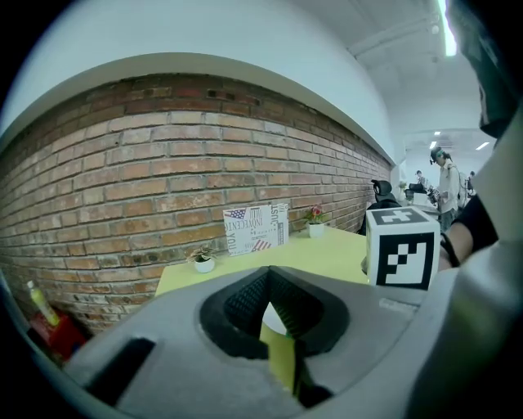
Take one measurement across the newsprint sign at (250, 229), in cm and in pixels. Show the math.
True span ≈ 24.6 cm
Edges: (226, 233), (288, 224)
Span in the image = √((288 - 226)² + (233 - 224)²) = 63 px
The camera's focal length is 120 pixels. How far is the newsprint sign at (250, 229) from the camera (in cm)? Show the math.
Depth = focal length × true span / span in the image = 120 × 24.6 / 63 = 46.9 cm
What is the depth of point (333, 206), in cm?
77.3
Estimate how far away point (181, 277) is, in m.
0.300
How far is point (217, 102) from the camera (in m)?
0.370
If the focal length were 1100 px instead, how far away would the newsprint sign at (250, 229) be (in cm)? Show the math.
Depth = focal length × true span / span in the image = 1100 × 24.6 / 63 = 429.5 cm
